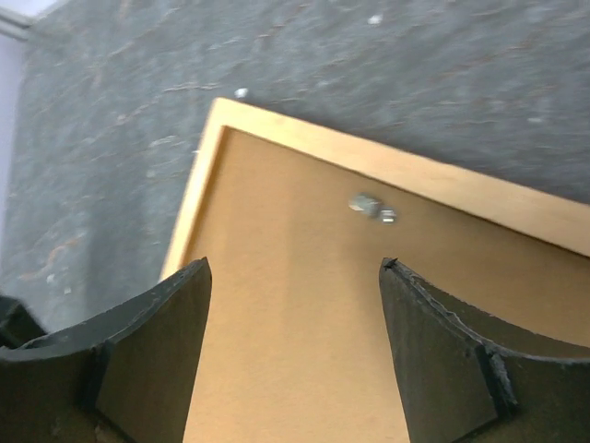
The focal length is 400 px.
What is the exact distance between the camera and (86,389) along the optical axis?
0.06m

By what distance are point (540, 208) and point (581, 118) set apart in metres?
0.04

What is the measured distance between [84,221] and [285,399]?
0.29 metres

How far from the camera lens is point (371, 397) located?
17.5cm

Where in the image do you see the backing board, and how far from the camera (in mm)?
[297, 351], 203 mm

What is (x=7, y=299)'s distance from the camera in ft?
0.82

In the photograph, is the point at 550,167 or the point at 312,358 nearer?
the point at 550,167

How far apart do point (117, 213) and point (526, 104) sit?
318 mm

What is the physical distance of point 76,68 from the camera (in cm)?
43.5

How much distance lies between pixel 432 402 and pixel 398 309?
33 mm

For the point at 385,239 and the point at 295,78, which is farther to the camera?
the point at 295,78

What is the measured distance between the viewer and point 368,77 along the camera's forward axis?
0.20 meters

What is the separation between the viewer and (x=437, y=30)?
17.9cm

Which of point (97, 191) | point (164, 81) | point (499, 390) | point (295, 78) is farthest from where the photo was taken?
point (97, 191)

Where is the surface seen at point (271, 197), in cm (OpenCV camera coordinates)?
(-1.3, -1.4, 22.2)

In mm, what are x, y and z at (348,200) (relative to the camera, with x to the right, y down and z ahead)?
(26, -10, 191)

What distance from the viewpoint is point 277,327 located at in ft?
0.70

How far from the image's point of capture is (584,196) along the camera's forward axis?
0.458 feet
